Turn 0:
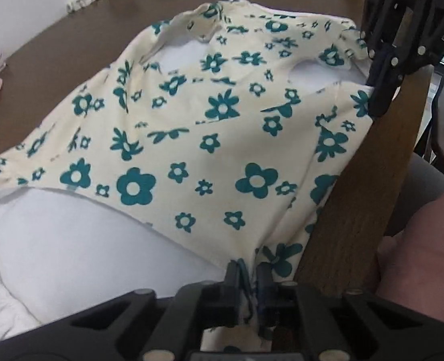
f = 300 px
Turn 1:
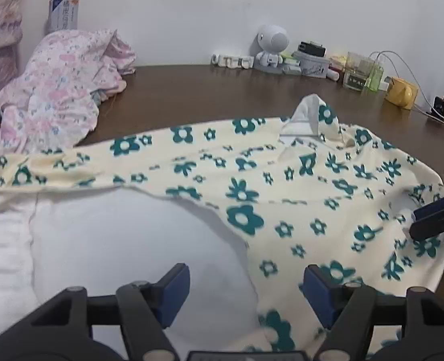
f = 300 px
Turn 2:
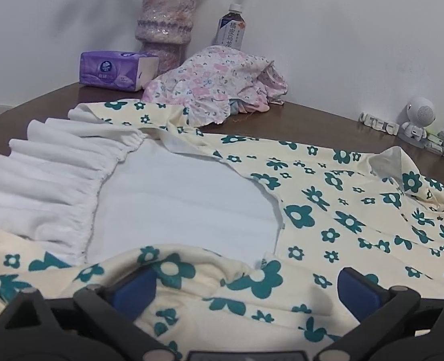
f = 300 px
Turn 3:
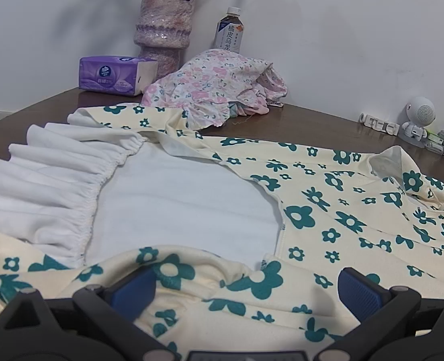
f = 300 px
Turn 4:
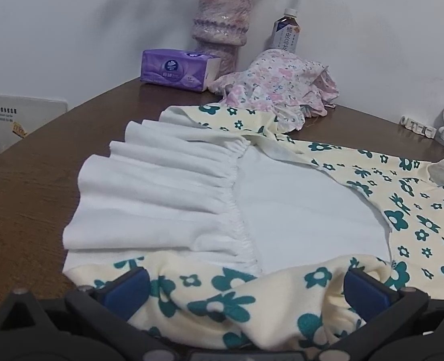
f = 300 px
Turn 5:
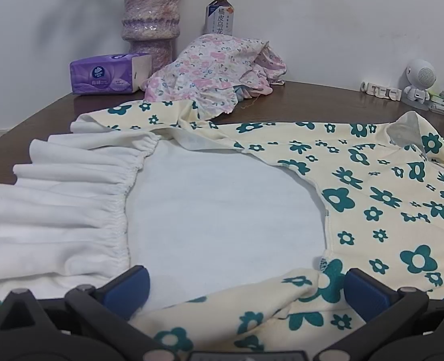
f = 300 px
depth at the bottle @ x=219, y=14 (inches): 23.2
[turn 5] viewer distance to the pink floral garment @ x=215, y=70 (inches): 18.8
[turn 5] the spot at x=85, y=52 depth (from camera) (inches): 27.8
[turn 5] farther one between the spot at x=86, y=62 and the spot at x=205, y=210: spot at x=86, y=62
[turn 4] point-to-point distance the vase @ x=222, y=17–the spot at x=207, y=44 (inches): 3.1
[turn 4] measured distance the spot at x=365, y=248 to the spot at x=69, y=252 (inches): 8.8
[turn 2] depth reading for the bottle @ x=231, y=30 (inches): 24.5
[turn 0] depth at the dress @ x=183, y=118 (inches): 9.9
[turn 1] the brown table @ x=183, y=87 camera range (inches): 21.4
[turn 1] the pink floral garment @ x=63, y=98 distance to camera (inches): 13.9
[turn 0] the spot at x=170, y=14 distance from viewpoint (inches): 17.5
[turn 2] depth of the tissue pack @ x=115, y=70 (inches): 20.2
